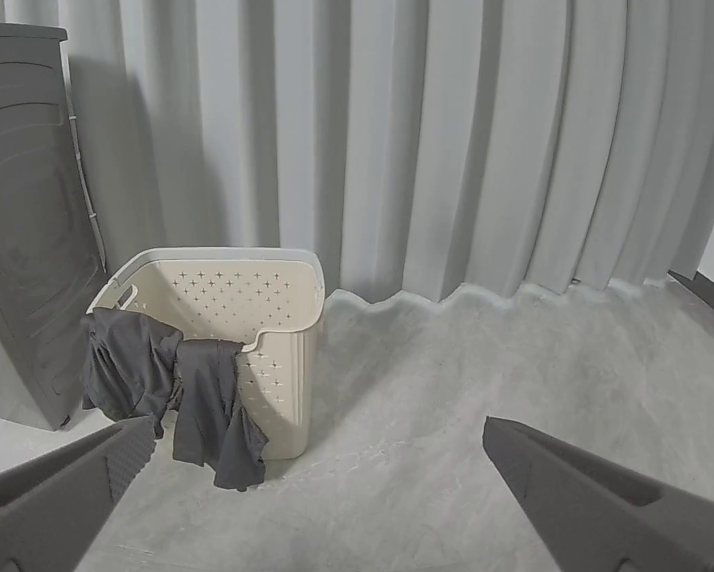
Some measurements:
does the spot at pixel (484, 226) sit closer to the lens than the spot at pixel (387, 546) does
Write 1 for yes and 0 for no.

0

does the spot at pixel (158, 313) sit closer to the lens than the spot at pixel (357, 224) does
Write 1 for yes and 0 for no.

1

does the spot at pixel (161, 89) sit closer to the lens than the spot at pixel (384, 306) does
Write 1 for yes and 0 for no.

1

Kindly provide the distance between the spot at pixel (384, 306) and the spot at pixel (158, 313). (Unit: cm)

69.4

Estimate the camera's range to the spot at pixel (438, 66). (Unit: cm)

81.3

Tell me the distance between the spot at pixel (438, 66) and the spot at pixel (357, 224). (Unit: cm)

48.6

